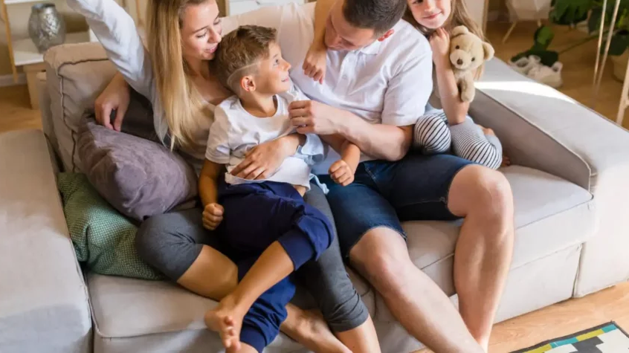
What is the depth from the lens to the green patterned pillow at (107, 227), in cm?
148.3
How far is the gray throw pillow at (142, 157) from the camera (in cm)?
154.5
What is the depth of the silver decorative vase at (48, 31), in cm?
310.5
